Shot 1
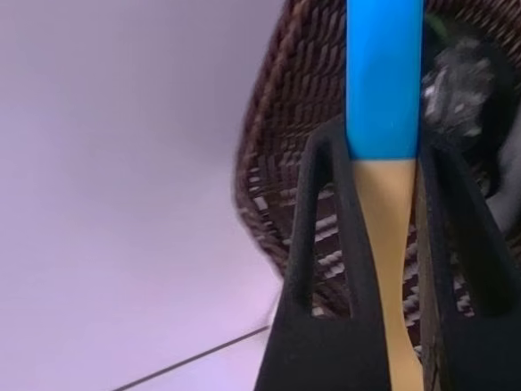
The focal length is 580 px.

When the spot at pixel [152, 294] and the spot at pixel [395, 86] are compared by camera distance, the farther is the spot at pixel [152, 294].
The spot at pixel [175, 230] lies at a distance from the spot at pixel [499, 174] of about 20.1 cm.
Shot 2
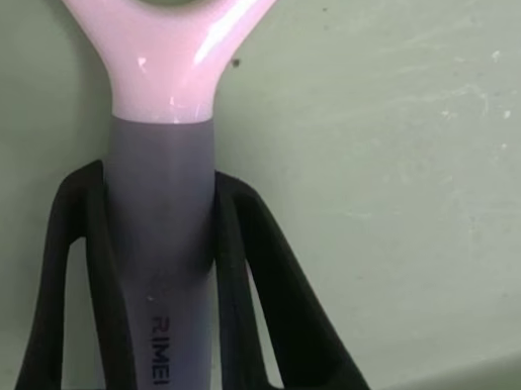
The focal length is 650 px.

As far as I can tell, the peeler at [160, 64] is 12.1 cm from the camera.
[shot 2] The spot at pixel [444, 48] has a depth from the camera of 12.5 cm.
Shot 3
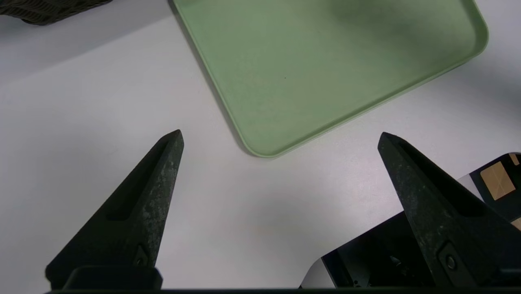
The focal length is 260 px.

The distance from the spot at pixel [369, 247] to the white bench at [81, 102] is 45.8 cm.
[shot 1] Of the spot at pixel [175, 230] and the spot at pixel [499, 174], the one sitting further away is the spot at pixel [175, 230].
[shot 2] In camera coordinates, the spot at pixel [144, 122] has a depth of 12.8 cm.
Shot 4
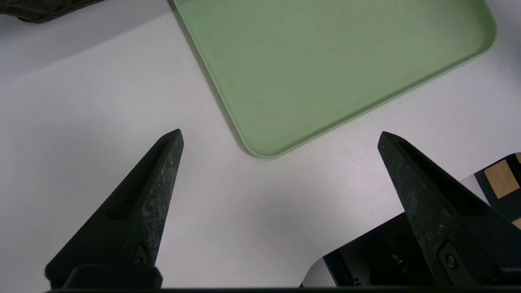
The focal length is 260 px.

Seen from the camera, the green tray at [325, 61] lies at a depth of 34.4 cm.
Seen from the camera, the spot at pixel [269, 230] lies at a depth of 33.2 cm.
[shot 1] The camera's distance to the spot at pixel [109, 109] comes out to 27.2 cm.
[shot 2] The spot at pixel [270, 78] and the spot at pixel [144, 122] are 2.6 cm apart.
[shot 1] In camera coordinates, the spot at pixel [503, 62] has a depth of 26.6 cm.
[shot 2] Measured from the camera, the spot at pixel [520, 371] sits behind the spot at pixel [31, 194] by 3.1 cm.
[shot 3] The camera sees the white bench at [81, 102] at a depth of 32.4 cm.
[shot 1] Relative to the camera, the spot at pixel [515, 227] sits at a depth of 30.6 cm.
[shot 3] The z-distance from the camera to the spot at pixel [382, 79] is 35.8 cm.
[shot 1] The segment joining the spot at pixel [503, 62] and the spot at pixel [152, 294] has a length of 27.8 cm.
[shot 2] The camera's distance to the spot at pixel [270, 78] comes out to 12.1 cm.
